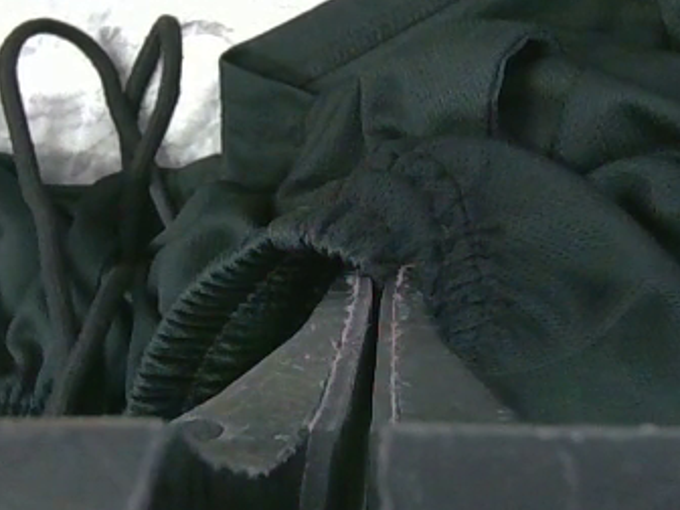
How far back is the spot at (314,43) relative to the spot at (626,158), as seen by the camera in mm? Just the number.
60
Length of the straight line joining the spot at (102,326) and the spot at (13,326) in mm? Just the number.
38
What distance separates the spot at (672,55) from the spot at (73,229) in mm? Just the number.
189
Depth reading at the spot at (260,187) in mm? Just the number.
260
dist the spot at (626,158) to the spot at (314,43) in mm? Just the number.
110
